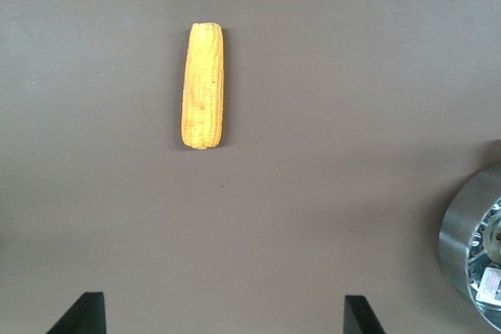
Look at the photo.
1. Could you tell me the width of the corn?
46 mm
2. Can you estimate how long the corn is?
153 mm
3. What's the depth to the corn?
493 mm
